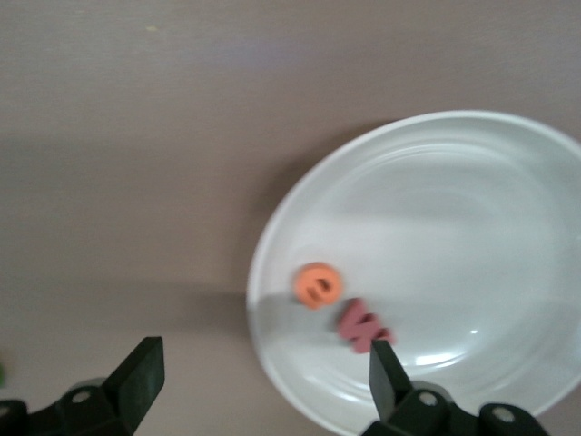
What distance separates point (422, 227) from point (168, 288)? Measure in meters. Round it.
It comes to 0.15 m.
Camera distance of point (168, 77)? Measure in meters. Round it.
Depth: 0.18 m.
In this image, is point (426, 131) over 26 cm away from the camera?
No.
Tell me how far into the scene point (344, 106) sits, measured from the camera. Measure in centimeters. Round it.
Somewhere near 18 cm.
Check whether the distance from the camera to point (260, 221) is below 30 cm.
Yes.
